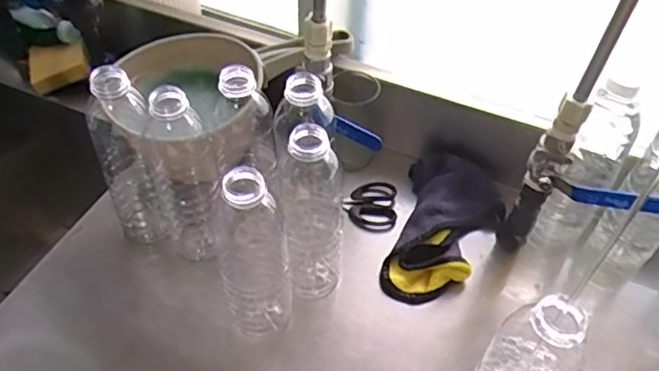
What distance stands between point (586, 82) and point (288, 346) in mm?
364

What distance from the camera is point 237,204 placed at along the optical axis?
16.52 inches

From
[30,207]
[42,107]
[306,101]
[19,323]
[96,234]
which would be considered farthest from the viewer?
[30,207]

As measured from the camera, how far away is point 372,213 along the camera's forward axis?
26.16 inches

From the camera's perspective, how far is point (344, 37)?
0.693m

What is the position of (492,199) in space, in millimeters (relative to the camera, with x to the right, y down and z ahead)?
(183, 15, 645)

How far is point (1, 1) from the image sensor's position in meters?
0.788

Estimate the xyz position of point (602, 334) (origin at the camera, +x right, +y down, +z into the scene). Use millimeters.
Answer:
(326, 178, 687)

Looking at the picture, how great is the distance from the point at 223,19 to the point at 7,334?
1.790 ft

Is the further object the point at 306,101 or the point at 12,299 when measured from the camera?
the point at 12,299

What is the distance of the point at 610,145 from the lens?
54.6 cm

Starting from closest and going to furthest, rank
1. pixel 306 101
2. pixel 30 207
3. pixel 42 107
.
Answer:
pixel 306 101, pixel 42 107, pixel 30 207

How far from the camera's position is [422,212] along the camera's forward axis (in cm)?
64.0

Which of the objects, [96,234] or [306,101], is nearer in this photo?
[306,101]

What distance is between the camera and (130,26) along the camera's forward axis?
78.3 cm

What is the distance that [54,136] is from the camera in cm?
109.9

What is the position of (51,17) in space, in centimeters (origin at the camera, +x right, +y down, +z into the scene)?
(-38.8, -23.4, 80.2)

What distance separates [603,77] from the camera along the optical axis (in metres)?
0.515

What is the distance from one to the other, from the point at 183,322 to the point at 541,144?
1.259 ft

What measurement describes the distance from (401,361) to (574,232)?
24.9 centimetres

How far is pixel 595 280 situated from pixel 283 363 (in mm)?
387

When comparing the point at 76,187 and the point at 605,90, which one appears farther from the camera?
the point at 76,187

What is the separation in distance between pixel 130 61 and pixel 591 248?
22.88 inches
